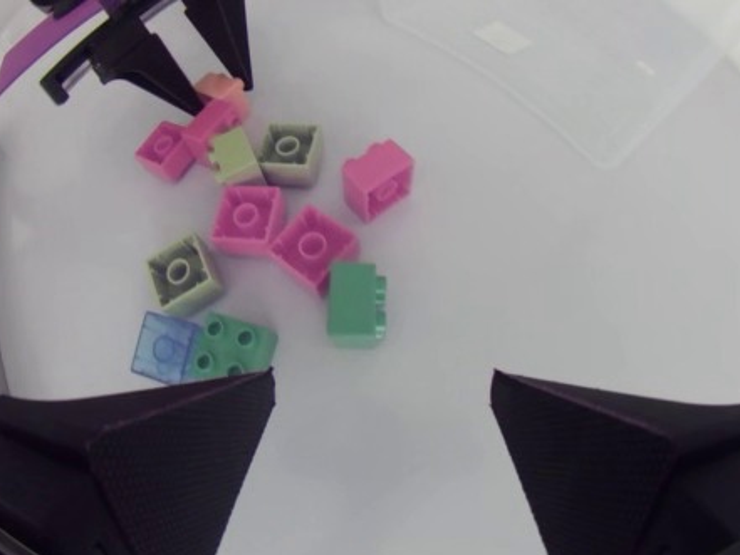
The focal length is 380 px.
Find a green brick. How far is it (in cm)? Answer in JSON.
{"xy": [356, 302], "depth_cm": 15.5}
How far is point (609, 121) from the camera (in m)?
0.237
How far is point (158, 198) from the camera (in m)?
0.207
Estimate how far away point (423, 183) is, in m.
0.210
